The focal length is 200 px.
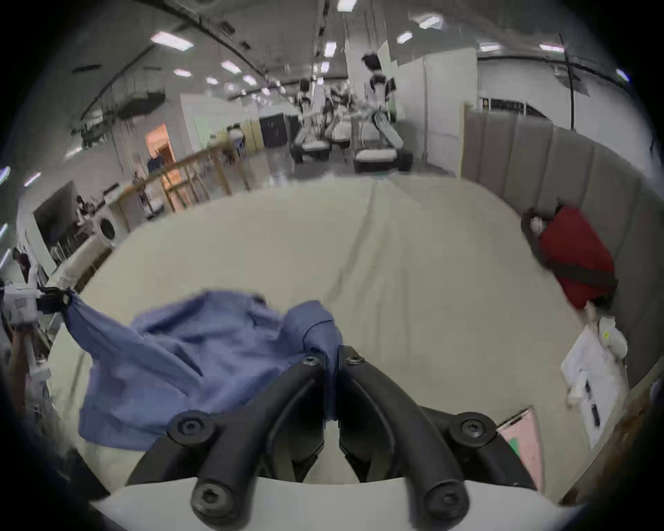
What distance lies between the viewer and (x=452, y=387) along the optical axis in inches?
7.22

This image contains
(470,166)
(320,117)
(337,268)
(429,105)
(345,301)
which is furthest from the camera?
(320,117)

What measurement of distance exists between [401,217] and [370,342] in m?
0.359

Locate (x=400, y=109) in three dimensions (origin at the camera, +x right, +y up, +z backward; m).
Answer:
(1.103, 2.515, -2.379)

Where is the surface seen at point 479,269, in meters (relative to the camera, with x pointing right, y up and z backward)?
(0.291, -0.008, -0.319)

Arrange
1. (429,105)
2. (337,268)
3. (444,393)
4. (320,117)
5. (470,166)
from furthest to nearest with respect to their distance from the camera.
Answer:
(320,117), (429,105), (470,166), (337,268), (444,393)

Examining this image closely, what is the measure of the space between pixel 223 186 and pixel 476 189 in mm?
1838

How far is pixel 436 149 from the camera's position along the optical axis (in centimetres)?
224.4

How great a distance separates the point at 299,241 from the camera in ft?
1.480

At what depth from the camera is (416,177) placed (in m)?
0.762

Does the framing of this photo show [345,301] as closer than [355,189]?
Yes

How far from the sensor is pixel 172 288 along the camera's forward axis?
37.0 cm

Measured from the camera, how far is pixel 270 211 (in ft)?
2.005

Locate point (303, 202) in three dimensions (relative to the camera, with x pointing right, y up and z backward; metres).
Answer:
(-0.098, 0.213, -0.634)

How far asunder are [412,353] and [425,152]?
126.84 inches

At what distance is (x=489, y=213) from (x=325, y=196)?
55.5 centimetres

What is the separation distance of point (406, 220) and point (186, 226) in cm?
82.0

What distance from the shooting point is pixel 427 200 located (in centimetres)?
56.7

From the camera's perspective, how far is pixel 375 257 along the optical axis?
380 millimetres

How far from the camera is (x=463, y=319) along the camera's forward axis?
0.250m

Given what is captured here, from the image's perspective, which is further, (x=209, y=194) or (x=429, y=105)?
(x=209, y=194)

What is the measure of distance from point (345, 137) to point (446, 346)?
4.659m

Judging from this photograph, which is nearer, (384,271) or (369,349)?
(369,349)
